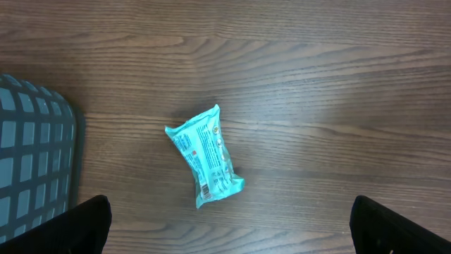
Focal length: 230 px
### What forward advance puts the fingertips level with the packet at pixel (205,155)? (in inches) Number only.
8

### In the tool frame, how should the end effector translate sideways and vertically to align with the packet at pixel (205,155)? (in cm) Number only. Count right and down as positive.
[-3, 10]

